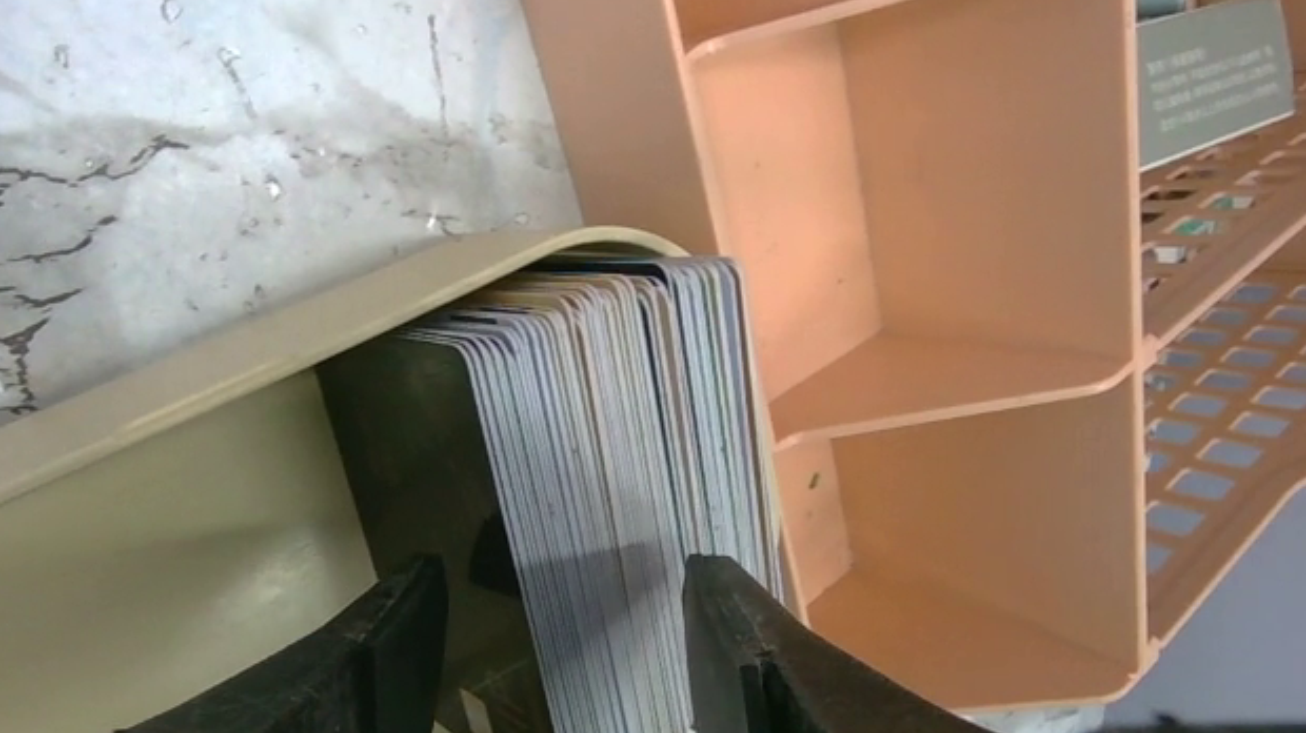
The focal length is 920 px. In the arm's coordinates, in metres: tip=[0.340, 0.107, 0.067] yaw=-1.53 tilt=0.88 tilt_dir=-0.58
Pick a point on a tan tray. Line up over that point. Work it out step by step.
Tan tray: at (9, 597)
Spot straight below the gripper: (567, 573)
Error right in the image ≈ -0.074 m
Error up in the image ≈ -0.003 m
Image right, in the arm's axes = (cos(yaw), sin(yaw)) = (cos(-1.53), sin(-1.53)) = (0.041, -0.999)
Image up, in the arm's axes = (-sin(yaw), cos(yaw)) = (0.999, 0.041)
Move = error right × image right + error up × image up = -0.074 × (0.041, -0.999) + (-0.003) × (0.999, 0.041) = (-0.006, 0.074) m
Goal = tip + move = (0.340, 0.107) + (-0.006, 0.074) = (0.334, 0.181) m
Distance to move = √((-0.006)² + 0.074²) = 0.074 m
Already lined up (within 0.02 m)? 0.074 ≥ 0.02, so no
